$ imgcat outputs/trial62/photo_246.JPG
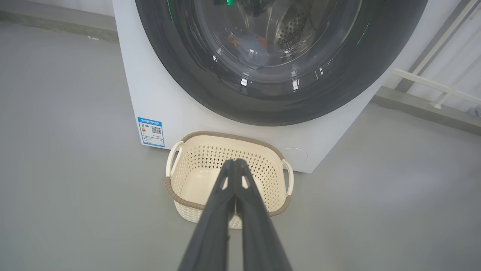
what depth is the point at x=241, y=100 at 0.402 meters
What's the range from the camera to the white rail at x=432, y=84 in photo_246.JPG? 1.182 meters
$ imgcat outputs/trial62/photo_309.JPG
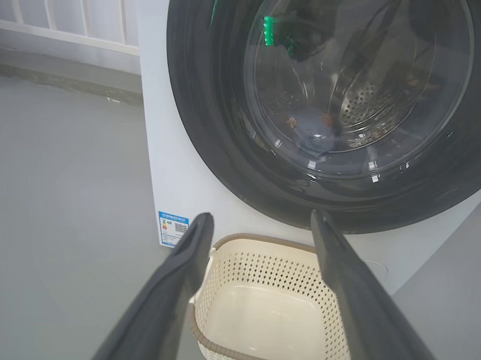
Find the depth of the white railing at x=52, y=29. 1.122 meters
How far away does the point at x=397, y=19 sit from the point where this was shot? 0.256 meters
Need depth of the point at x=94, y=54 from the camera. 1.167 meters
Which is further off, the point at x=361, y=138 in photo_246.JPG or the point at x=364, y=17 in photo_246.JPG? the point at x=361, y=138 in photo_246.JPG
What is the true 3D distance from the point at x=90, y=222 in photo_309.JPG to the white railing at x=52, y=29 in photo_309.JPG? 1.026 meters
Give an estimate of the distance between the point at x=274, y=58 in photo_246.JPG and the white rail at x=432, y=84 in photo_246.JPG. 1.479 meters
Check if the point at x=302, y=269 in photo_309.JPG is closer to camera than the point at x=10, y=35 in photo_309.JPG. yes
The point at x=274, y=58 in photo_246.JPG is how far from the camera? 0.382 meters
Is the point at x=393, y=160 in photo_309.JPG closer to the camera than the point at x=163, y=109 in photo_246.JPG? yes
